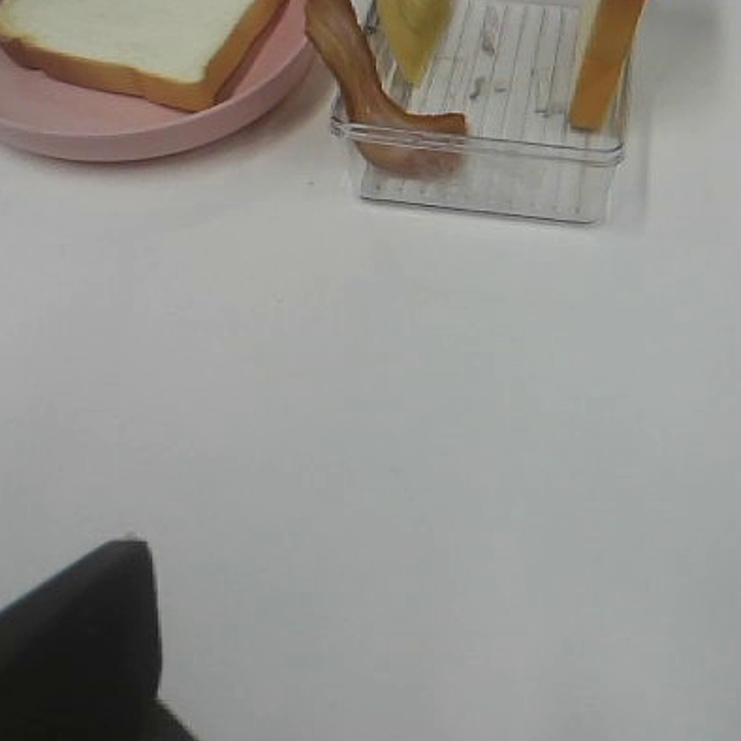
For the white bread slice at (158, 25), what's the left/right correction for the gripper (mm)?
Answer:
161mm to the left or so.
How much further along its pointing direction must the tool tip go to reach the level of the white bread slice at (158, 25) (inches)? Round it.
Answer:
16in in the pointing direction.
